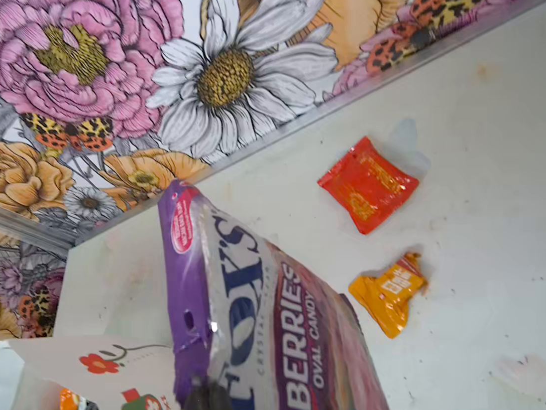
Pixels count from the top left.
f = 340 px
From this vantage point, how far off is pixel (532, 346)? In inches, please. approx. 13.6 inches
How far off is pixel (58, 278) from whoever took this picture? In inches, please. approx. 31.6 inches
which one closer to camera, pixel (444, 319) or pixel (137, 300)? pixel (444, 319)
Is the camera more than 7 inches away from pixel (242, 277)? no
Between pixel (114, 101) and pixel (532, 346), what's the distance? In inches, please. approx. 23.1 inches
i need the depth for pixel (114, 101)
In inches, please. approx. 20.3 inches
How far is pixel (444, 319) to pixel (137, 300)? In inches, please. approx. 19.5 inches
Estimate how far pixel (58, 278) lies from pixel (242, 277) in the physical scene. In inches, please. approx. 35.6 inches
